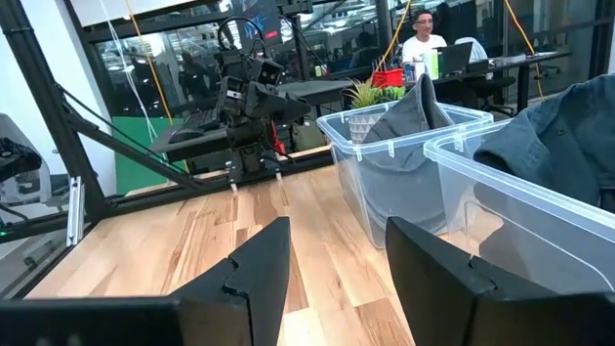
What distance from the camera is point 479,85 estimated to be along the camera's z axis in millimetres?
3602

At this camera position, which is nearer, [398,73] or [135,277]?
[135,277]

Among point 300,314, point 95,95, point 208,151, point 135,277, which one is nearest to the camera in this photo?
point 300,314

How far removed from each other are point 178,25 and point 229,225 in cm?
334.6

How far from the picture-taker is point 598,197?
24.9 cm

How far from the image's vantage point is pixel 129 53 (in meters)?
3.271

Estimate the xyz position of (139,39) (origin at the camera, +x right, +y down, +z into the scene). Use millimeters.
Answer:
(-1731, -1370, 3250)

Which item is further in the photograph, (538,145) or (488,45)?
(488,45)

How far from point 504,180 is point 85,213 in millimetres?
801

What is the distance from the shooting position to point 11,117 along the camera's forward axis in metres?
2.544

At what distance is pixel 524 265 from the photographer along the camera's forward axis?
24.1cm

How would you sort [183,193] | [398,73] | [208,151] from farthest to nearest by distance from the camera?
[398,73] → [208,151] → [183,193]

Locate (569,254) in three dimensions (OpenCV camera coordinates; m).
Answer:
(0.160, 0.050, 0.188)

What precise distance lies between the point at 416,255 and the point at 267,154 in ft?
2.358

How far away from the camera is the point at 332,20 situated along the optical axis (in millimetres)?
3566

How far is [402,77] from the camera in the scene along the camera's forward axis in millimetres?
2485

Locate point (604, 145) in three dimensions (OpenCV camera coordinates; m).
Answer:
(0.247, -0.023, 0.255)

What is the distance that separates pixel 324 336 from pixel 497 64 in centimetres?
316.1

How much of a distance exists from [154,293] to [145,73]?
349.6 cm

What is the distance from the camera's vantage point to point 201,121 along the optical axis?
1.231 meters

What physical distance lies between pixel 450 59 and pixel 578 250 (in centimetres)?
283.2

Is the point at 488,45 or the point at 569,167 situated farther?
the point at 488,45

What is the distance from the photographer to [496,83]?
142.42 inches
